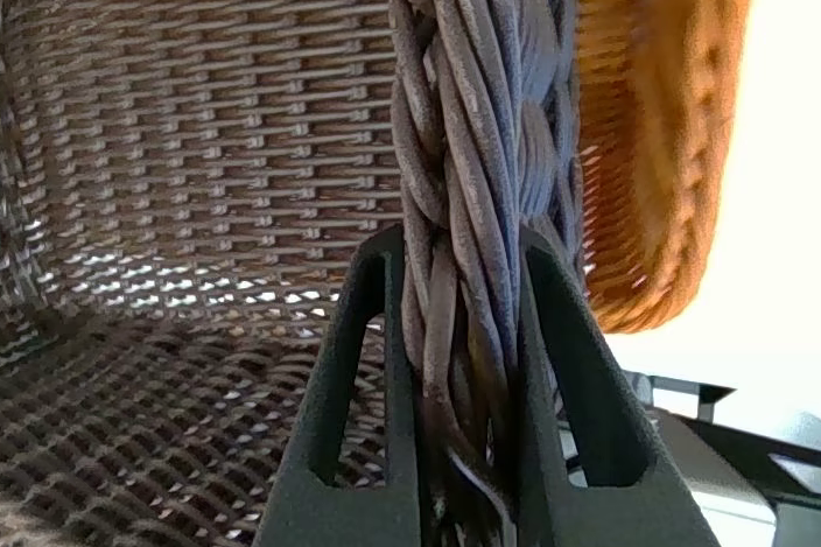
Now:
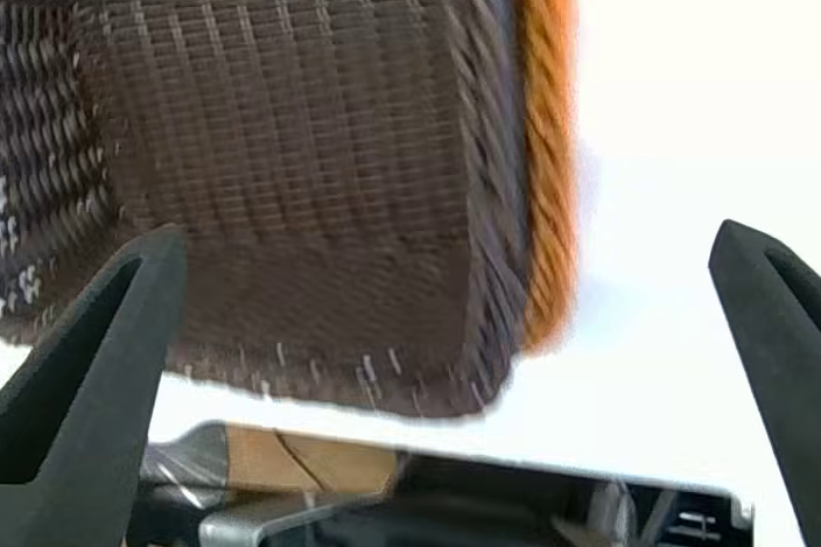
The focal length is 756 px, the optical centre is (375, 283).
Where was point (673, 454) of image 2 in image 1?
[722, 342]
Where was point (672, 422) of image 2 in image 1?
[725, 312]
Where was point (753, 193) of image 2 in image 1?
out of view
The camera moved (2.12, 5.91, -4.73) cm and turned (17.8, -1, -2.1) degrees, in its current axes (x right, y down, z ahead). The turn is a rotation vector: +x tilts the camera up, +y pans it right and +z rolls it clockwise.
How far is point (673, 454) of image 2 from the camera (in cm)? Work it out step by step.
Match in image 1: (722, 342)
Lens distortion: small
Without the rotation = (722, 342) rotated by (-17.8, 1, 2.1) degrees = (760, 609)
Disparity in y = 609 - 454 = 155 px
Pixels from centre = 609 - 283 = 326 px
Depth = (focal length × move down - pixels from centre × move ahead) / disparity = (756 × 5.91 - 326 × (-4.73)) / 155 = (4467.96 - (-1541.98)) / 155 = 6009.94 / 155 = 38.8 cm
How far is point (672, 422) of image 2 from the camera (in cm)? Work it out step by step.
Match in image 1: (725, 312)
Lens distortion: small
Without the rotation = (725, 312) rotated by (-17.8, 1, 2.1) degrees = (759, 574)
Disparity in y = 574 - 422 = 152 px
Pixels from centre = 574 - 283 = 291 px
Depth = (focal length × move down - pixels from centre × move ahead) / disparity = (756 × 5.91 - 291 × (-4.73)) / 152 = (4467.96 - (-1376.43)) / 152 = 5844.39 / 152 = 38.4 cm
